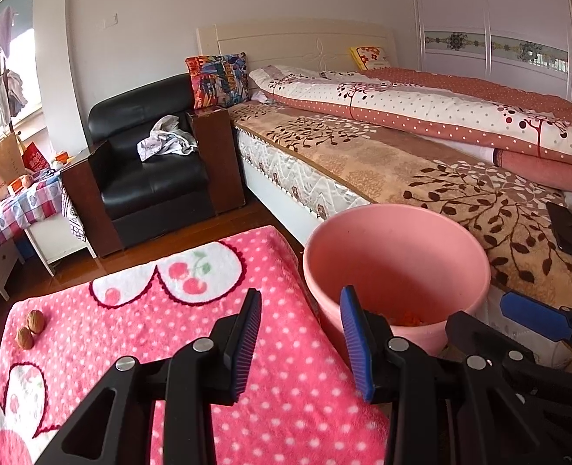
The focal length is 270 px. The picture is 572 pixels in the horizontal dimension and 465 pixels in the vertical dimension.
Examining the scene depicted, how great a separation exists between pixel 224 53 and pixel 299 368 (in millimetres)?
1845

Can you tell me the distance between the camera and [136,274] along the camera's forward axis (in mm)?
339

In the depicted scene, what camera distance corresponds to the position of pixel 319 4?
1553 millimetres

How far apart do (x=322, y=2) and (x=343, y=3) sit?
8.47 inches

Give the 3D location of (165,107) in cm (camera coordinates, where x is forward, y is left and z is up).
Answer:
(140.6, 75.0, 75.8)

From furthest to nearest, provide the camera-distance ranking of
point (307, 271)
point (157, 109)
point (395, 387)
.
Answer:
point (157, 109) > point (307, 271) > point (395, 387)

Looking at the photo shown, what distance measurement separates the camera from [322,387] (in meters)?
0.20

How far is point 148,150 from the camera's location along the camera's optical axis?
1.22 meters

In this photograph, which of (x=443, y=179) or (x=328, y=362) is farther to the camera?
(x=443, y=179)

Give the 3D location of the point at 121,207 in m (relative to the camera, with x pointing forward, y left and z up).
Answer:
(1.106, 0.792, 0.112)

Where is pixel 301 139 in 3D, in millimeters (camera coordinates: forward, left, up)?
(764, -44, 277)

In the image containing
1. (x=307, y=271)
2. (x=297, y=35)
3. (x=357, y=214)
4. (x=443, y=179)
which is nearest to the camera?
(x=307, y=271)

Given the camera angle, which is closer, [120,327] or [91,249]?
[120,327]

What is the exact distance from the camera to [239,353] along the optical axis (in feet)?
0.26

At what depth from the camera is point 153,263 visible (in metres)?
0.35

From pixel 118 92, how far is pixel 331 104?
1464 mm

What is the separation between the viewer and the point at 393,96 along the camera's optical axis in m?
0.65

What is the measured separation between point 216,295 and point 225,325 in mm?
229

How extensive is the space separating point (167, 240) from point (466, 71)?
115.25 inches

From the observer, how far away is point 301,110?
1.08 meters

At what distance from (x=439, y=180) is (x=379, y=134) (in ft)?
1.00

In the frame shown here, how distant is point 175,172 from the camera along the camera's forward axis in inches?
46.45

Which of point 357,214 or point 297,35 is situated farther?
point 297,35
